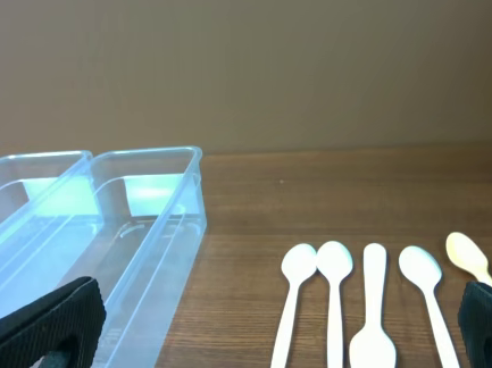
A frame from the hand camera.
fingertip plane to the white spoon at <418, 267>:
21 cm
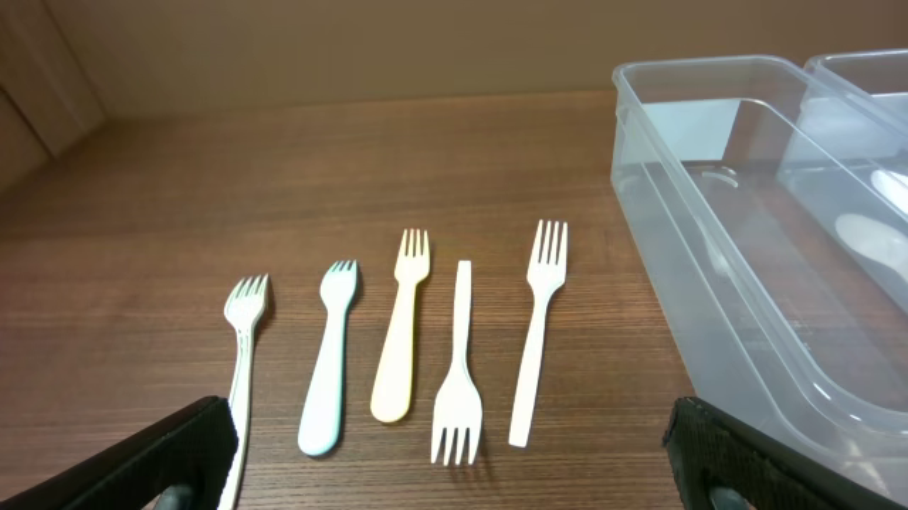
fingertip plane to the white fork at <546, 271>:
23 cm
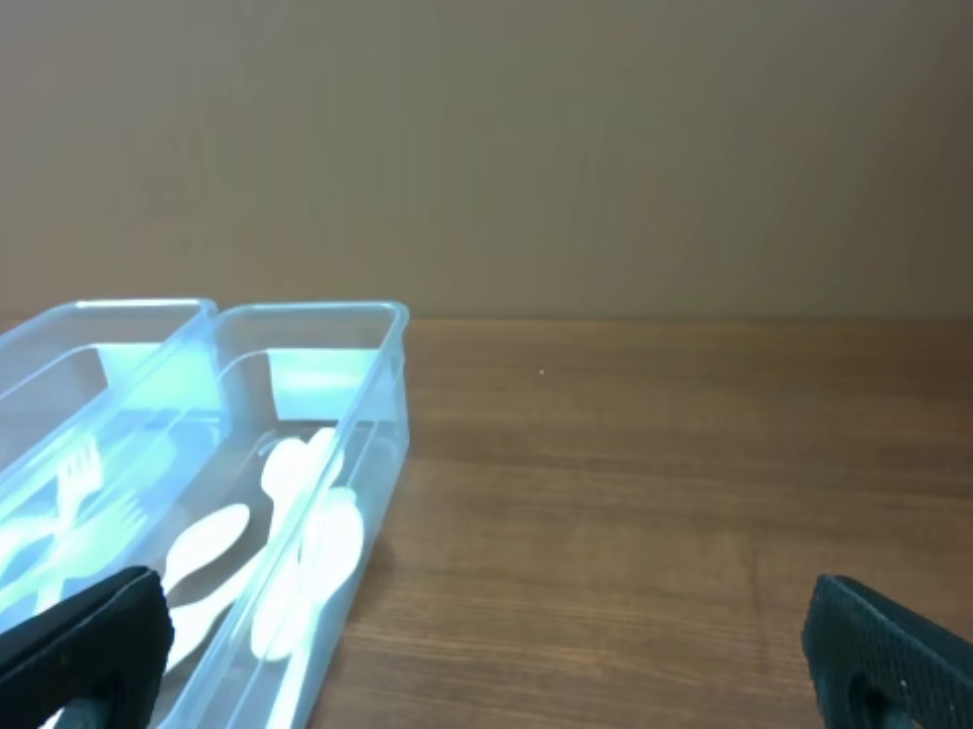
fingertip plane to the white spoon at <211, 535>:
23 cm
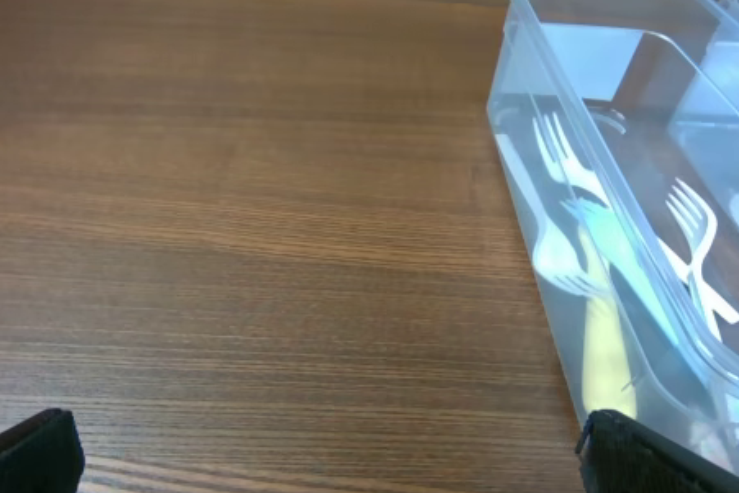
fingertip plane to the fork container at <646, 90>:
35 cm
